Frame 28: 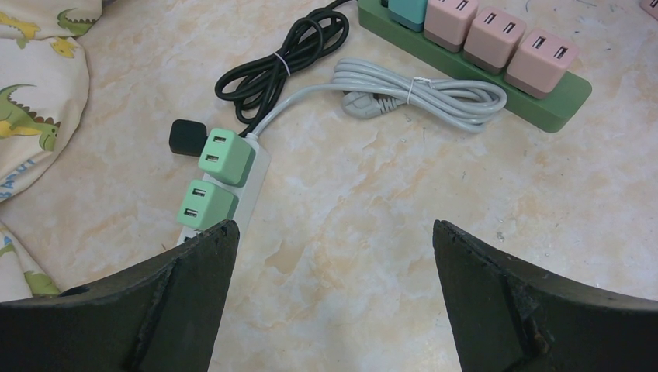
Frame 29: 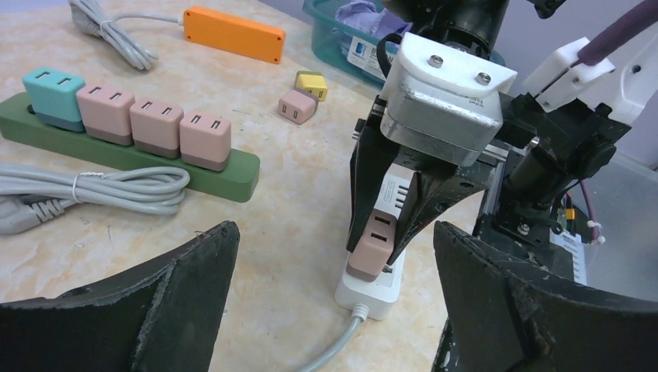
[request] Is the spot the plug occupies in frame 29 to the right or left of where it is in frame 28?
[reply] left
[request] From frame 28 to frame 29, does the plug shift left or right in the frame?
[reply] left
